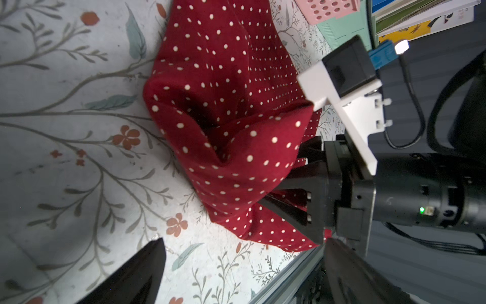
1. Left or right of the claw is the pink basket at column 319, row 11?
Right
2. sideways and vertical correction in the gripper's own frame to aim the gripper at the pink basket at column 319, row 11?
Right: 0.136 m, up: 0.159 m
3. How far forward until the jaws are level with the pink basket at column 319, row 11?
0.309 m
